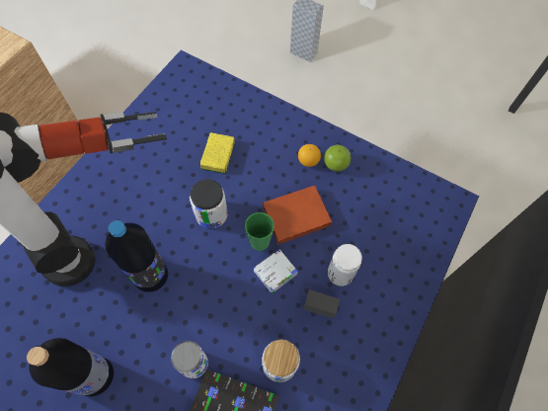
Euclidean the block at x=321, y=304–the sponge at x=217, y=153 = 0.5 m
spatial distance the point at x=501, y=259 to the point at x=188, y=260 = 0.9 m
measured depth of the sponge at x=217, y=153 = 1.4 m
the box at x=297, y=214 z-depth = 1.3 m
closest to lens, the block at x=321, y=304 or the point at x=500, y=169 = the block at x=321, y=304
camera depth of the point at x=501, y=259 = 1.3 m
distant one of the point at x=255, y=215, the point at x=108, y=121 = the point at x=255, y=215
